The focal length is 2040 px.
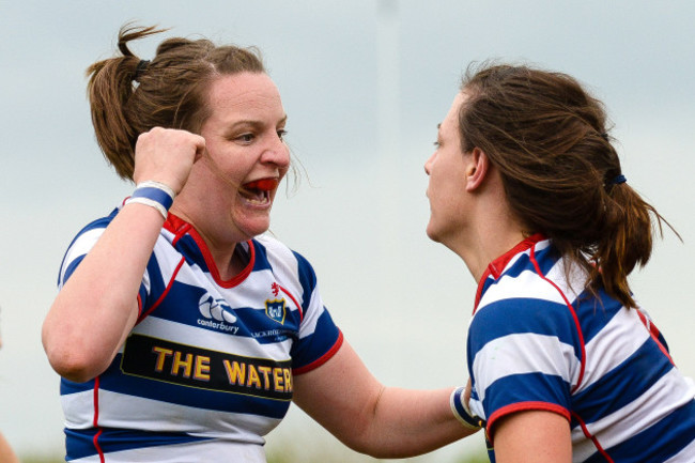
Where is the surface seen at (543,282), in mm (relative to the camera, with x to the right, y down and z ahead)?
(537, 141, 5582)

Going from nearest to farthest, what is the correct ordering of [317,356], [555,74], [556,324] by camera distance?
[556,324] → [555,74] → [317,356]

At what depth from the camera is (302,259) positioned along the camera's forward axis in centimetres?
782

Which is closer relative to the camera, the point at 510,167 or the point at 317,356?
the point at 510,167

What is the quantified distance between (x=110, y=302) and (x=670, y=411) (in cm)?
159

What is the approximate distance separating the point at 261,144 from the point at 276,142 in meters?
0.09

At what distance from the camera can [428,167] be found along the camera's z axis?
675 cm

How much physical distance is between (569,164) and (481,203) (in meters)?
0.39

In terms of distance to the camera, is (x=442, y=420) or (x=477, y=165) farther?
(x=442, y=420)

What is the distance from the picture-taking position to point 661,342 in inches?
239

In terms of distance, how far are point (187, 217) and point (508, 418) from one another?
207 centimetres

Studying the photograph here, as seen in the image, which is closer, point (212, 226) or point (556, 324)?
point (556, 324)

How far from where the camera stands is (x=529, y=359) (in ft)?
17.3

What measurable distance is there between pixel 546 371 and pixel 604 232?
3.04 feet

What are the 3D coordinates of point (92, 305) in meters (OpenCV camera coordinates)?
(-0.70, 0.20, 5.62)

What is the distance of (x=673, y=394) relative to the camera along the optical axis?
575 cm

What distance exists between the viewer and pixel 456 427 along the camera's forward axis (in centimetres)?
769

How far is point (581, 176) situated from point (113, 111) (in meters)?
1.88

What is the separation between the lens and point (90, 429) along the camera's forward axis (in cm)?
643

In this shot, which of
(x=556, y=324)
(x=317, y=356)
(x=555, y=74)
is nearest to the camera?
(x=556, y=324)

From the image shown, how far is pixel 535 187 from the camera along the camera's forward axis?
19.7ft

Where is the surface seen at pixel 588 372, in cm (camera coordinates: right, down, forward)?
(65, 38, 547)

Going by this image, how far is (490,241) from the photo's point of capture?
6.25 m
